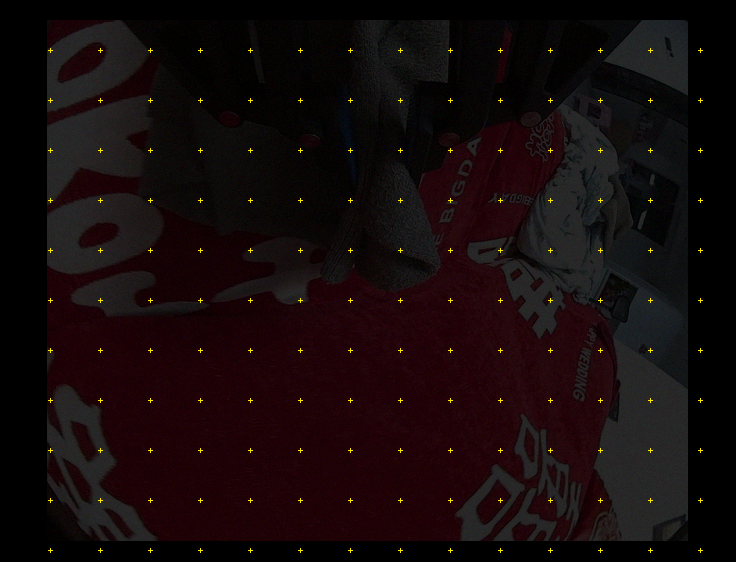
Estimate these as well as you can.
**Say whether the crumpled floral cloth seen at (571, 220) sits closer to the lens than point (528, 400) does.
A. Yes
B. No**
B

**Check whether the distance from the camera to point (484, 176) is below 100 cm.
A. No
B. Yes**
B

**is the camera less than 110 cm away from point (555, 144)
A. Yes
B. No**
A

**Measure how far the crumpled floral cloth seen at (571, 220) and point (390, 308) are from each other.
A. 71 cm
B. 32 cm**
A

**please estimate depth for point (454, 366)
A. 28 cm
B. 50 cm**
A

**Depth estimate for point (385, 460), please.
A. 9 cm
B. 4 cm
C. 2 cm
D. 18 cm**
D

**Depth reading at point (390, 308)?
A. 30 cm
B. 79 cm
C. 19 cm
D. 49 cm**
A

